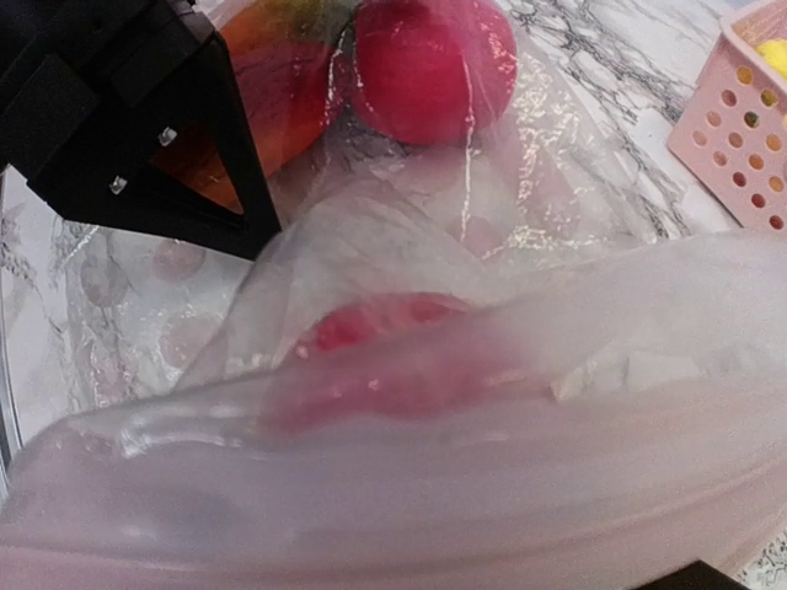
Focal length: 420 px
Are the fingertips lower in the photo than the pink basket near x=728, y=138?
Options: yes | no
yes

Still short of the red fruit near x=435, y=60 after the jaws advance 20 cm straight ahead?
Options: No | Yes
No

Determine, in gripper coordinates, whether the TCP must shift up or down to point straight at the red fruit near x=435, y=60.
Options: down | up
up

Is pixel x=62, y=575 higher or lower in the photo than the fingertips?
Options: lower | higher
lower

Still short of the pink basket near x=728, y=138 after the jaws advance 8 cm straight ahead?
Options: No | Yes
Yes

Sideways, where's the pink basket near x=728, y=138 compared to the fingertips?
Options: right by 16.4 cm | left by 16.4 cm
right by 16.4 cm

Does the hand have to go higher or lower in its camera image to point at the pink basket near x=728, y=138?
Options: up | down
up

